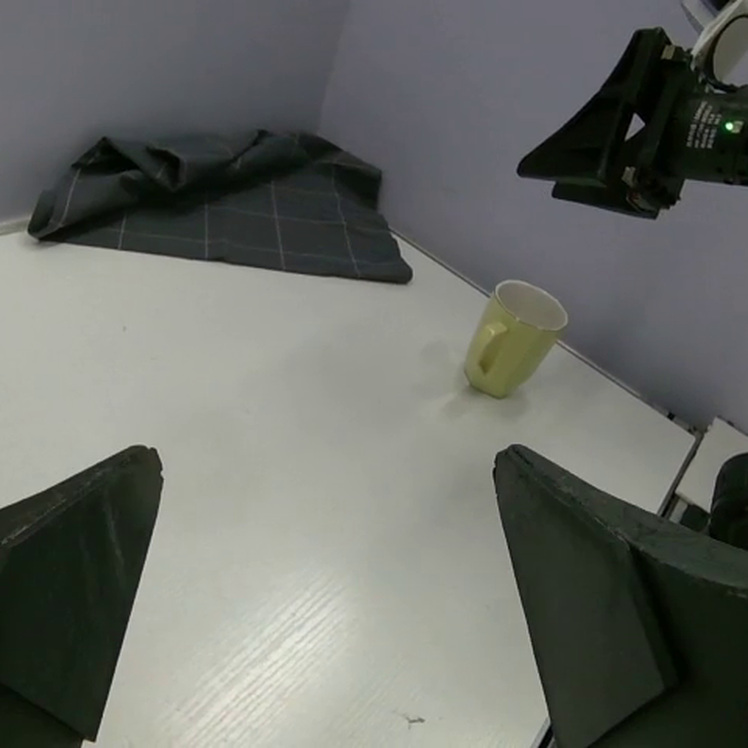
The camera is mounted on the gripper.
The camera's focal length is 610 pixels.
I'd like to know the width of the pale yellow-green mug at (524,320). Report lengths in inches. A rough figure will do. 3in.
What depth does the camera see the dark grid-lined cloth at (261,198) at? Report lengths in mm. 865mm.
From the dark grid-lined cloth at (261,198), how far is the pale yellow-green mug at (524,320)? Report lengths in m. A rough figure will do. 0.43m.
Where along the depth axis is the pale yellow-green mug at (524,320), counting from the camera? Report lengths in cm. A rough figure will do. 65cm.
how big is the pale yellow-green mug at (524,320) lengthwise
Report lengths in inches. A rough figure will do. 5in.
